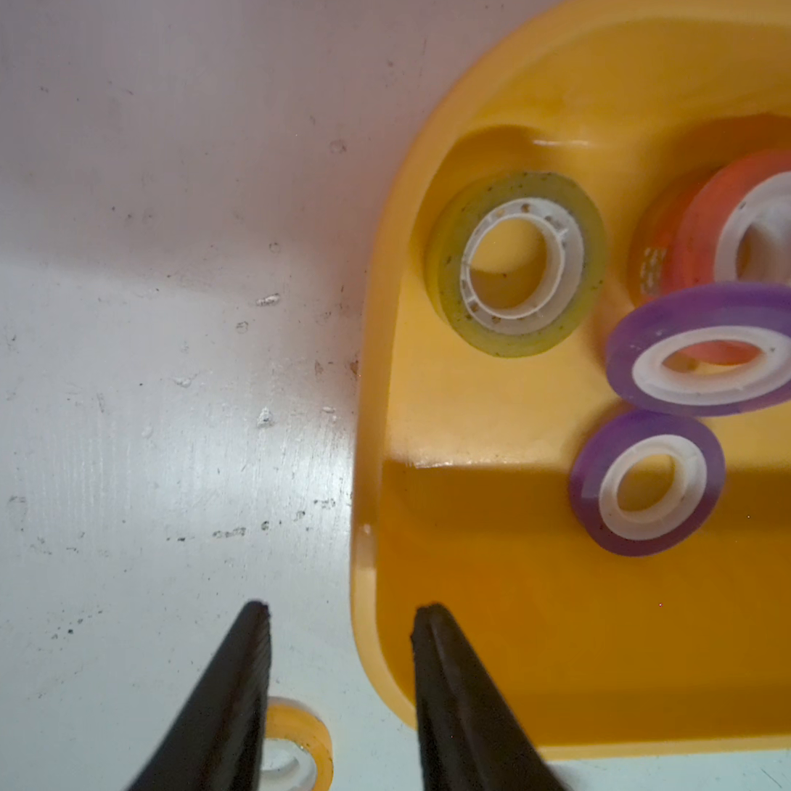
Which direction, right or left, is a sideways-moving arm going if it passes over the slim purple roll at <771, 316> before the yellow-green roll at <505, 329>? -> Left
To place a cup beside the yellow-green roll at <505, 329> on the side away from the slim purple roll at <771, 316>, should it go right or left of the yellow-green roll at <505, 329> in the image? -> Left
